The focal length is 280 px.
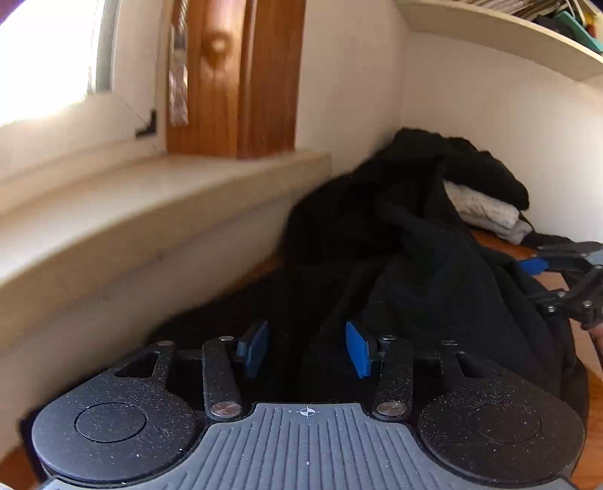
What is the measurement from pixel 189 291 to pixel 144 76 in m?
0.194

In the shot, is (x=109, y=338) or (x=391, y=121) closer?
(x=109, y=338)

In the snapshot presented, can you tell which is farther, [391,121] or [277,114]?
[391,121]

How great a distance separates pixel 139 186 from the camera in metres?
0.142

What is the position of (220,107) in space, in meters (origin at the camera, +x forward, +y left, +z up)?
(0.190, 0.071, 0.114)

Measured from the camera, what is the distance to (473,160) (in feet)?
1.446

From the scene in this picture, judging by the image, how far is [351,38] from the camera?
30.9 cm

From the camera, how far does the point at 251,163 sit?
197 millimetres

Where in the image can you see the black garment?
(414,256)

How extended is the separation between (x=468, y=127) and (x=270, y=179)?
0.672 meters

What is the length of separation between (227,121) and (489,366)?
0.220 metres

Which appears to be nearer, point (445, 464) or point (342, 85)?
point (445, 464)

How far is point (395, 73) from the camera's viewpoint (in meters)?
0.525

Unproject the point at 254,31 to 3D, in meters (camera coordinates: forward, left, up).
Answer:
(0.157, 0.042, 0.165)

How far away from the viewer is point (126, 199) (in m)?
0.121

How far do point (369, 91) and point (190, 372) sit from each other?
47.9 cm

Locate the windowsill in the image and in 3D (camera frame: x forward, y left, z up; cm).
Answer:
[158, 188], at (13.8, 8.5, 3.7)

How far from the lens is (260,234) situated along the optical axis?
0.269 metres

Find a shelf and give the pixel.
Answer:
(501, 34)

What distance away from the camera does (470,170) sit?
43.6 cm
